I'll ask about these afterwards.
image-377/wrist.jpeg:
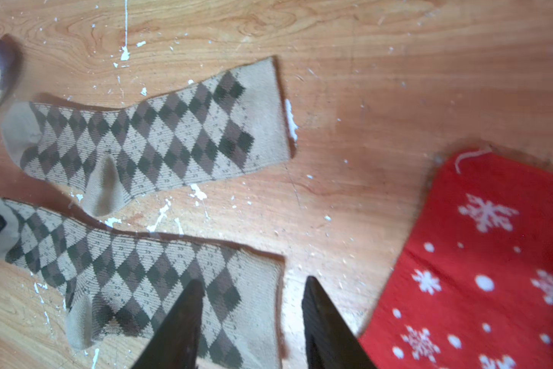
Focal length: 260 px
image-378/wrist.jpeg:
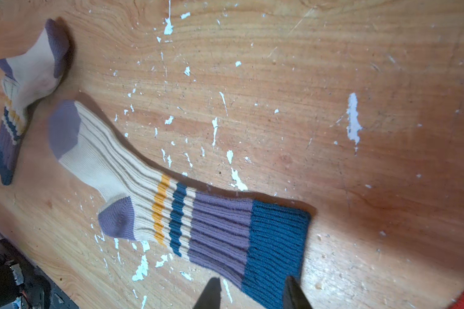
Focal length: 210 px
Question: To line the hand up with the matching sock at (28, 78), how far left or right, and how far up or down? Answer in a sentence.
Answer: Lining the jaws up with the matching sock at (28, 78) requires a translation of 32.2 cm left and 6.8 cm up.

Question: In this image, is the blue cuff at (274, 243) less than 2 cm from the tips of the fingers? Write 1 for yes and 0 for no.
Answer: 0

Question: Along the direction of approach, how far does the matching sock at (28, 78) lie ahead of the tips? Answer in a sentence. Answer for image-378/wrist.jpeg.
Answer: The forward offset of the matching sock at (28, 78) from the gripper's fingertips along the gripper's pointing direction is 25.1 cm.

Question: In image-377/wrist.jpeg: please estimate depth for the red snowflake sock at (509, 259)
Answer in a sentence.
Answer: The red snowflake sock at (509, 259) appears at a camera distance of 12.8 cm.

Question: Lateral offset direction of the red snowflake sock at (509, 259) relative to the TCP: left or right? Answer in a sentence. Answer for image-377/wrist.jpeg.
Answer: Compared with the jaws, the red snowflake sock at (509, 259) is off to the right.

